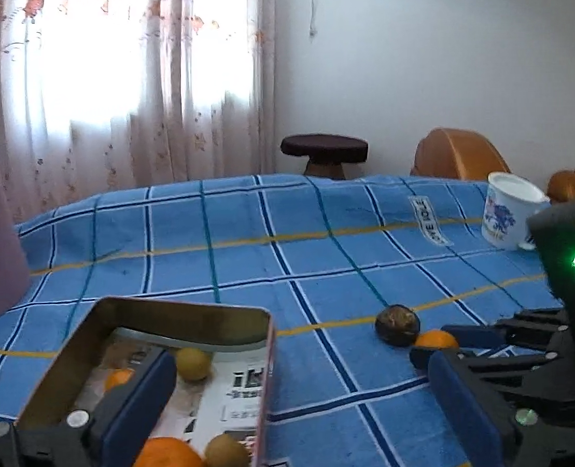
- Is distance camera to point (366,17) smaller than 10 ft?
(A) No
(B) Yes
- B
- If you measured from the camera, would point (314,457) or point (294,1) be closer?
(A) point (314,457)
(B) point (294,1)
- A
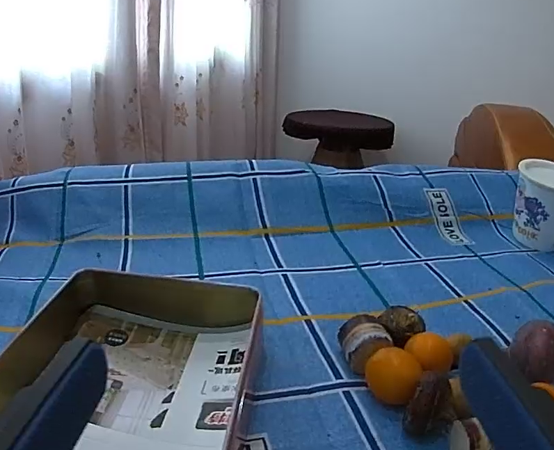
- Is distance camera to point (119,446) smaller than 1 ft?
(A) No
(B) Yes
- B
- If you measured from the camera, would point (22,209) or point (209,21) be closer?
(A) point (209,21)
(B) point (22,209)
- B
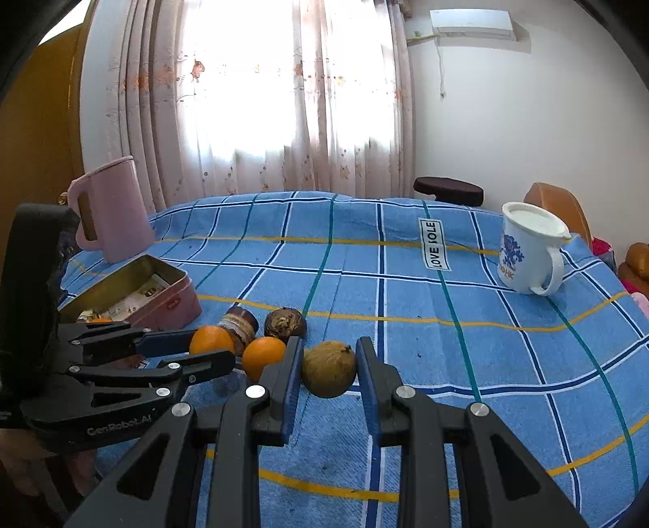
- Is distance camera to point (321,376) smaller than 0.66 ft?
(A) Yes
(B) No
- A
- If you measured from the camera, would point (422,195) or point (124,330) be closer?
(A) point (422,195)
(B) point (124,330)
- B
